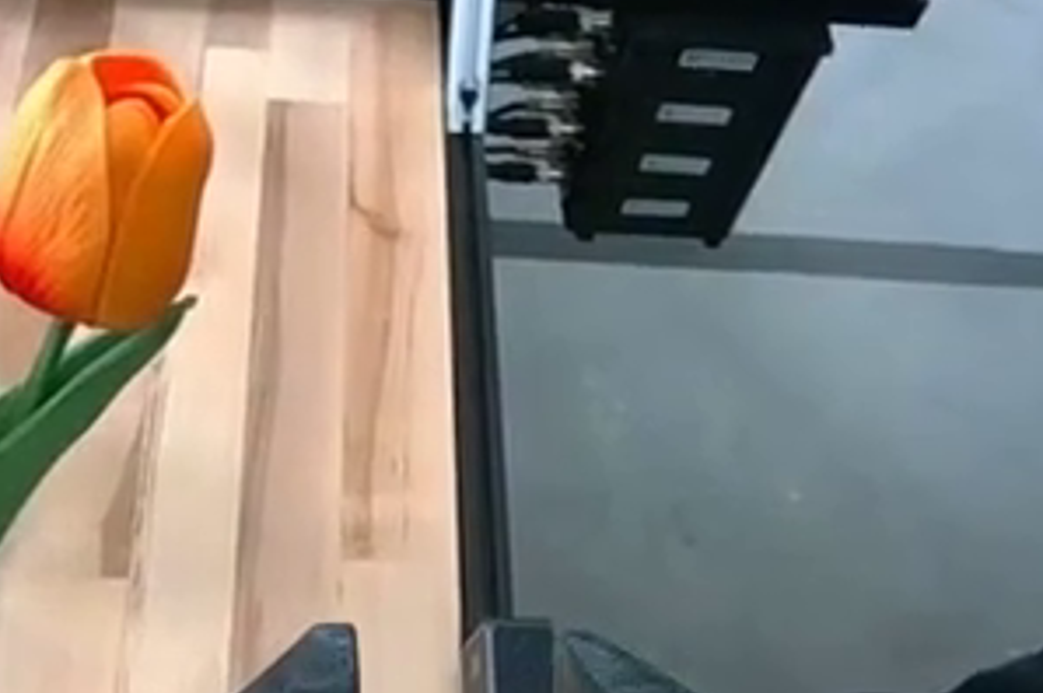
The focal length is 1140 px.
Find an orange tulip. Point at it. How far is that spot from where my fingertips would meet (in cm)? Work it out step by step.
Where the fingertips would meet: at (473, 690), depth ≈ 11.0 cm
Orange tulip: at (99, 187), depth ≈ 17.0 cm
Ahead = object depth - fingertip depth = 17.0 - 11.0 = 6.0 cm
Right of the fingertips ≈ -5.0 cm
Down from the fingertips ≈ -6.5 cm
Total distance = √(ahead² + right² + down²) = √(6.0² + (-5.0)² + (-6.5)²) = 10.2 cm
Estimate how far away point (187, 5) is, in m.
0.646
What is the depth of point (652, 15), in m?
0.678
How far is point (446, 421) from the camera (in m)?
0.525
